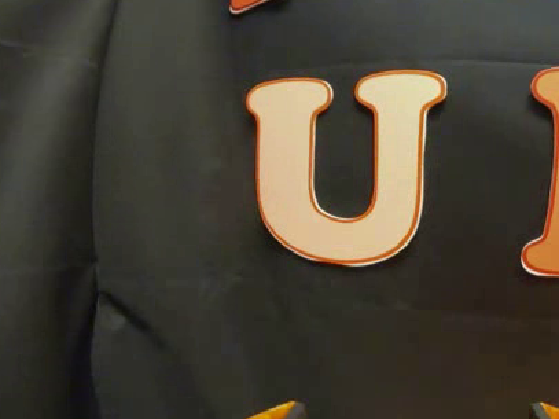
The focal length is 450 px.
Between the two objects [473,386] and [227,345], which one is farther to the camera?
[227,345]

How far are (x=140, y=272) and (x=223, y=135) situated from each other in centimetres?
29.3

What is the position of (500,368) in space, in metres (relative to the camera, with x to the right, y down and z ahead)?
(0.305, 0.267, 0.538)

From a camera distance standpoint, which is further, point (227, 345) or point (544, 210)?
point (227, 345)

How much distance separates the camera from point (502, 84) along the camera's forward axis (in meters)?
0.512

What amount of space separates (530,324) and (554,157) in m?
0.268

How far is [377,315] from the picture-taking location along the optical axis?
24.53 inches

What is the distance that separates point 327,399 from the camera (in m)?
0.680

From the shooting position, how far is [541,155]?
19.38 inches

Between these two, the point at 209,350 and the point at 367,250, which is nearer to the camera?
the point at 367,250

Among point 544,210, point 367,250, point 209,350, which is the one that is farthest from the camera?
point 209,350

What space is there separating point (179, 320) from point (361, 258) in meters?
0.340

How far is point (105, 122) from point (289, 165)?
1.134 ft

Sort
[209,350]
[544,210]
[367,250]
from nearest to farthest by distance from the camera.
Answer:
1. [544,210]
2. [367,250]
3. [209,350]

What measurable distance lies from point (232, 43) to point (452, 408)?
0.773m

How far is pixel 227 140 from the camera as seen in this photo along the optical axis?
2.415ft

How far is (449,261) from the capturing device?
563 mm

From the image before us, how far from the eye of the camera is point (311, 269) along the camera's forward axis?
26.31 inches

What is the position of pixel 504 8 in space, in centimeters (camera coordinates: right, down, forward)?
(29.1, -33.0, 50.1)

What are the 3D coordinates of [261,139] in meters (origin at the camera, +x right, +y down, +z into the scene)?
(-0.032, -0.124, 0.694)

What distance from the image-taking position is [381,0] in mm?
587

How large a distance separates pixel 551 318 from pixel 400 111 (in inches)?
15.47

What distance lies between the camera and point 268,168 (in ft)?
2.268
